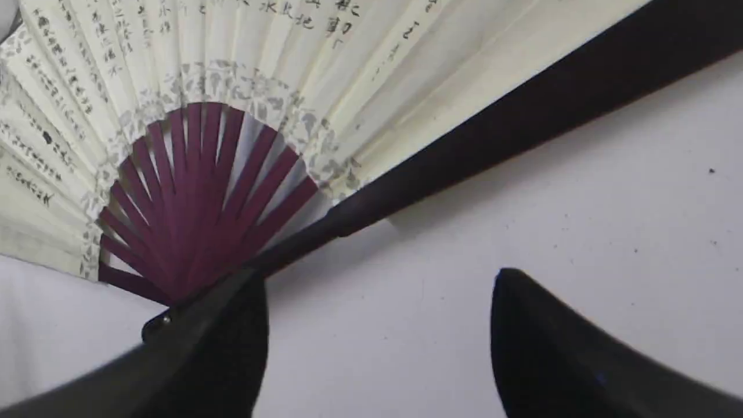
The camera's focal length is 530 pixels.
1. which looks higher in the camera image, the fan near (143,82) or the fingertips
The fan near (143,82).
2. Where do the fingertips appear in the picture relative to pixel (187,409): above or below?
Above.
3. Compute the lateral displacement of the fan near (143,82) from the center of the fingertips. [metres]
Left: 0.128 m.
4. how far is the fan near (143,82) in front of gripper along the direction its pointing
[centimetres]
About 19.2 cm.
